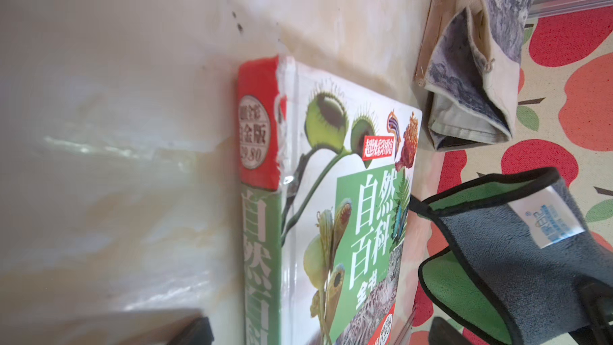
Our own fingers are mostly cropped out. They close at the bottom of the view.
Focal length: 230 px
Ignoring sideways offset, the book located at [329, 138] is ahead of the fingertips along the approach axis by 1.4 inches.
